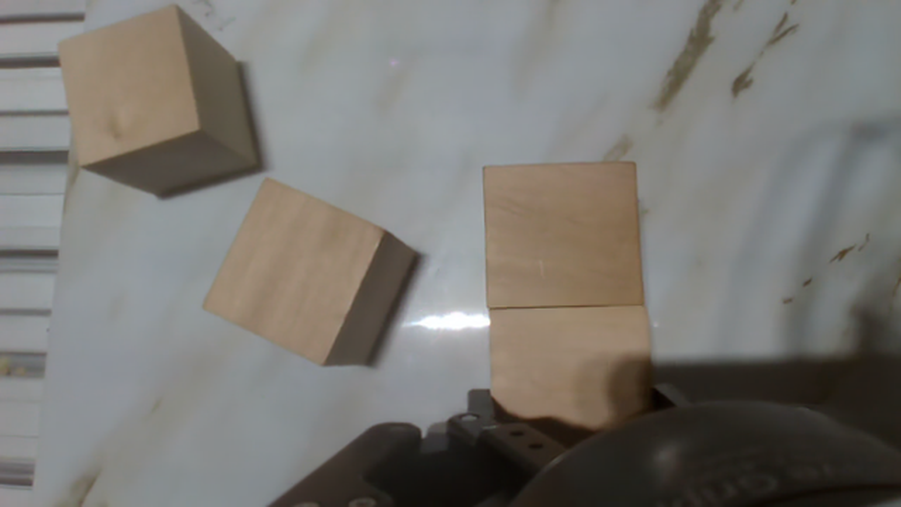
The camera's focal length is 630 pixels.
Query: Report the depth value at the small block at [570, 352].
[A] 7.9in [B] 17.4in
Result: [A] 7.9in
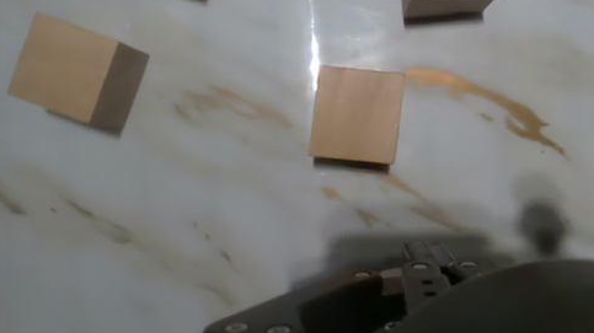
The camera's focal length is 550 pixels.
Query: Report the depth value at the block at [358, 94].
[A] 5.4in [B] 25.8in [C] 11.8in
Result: [C] 11.8in
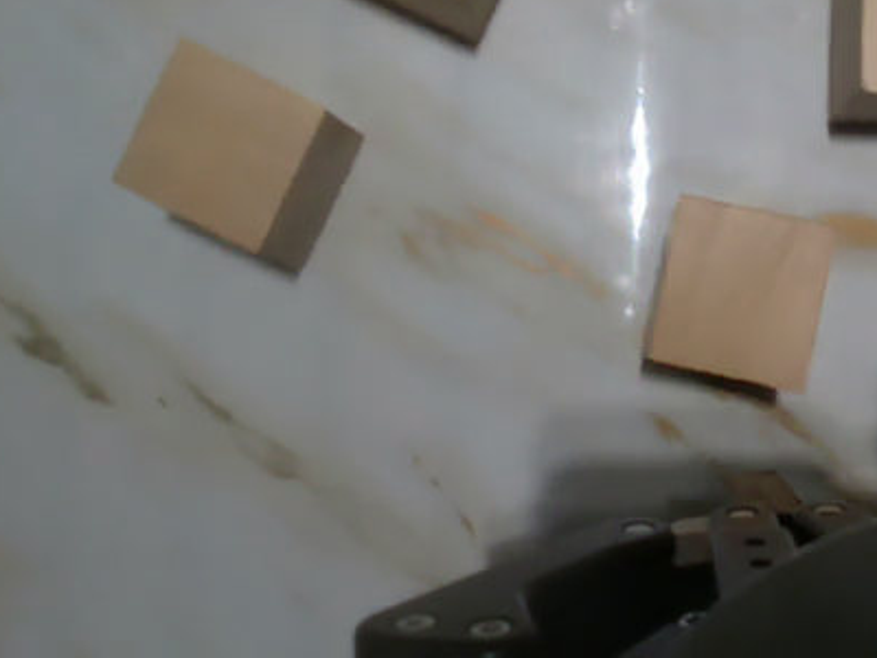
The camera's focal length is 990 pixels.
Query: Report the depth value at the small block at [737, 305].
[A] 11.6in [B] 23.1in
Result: [A] 11.6in
